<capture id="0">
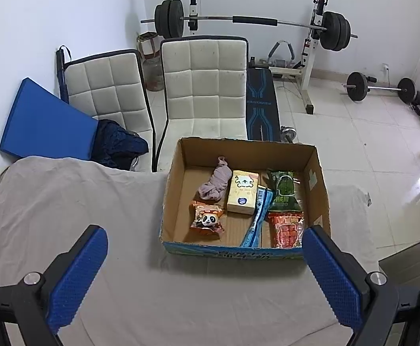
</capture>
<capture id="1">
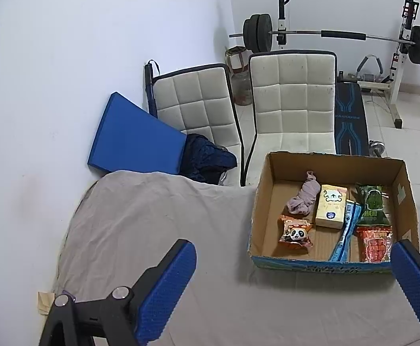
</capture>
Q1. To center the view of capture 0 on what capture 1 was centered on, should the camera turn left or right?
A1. left

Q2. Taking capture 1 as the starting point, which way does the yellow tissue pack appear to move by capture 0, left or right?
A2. left

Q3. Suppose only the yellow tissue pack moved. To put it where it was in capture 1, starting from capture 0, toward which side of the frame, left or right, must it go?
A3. right

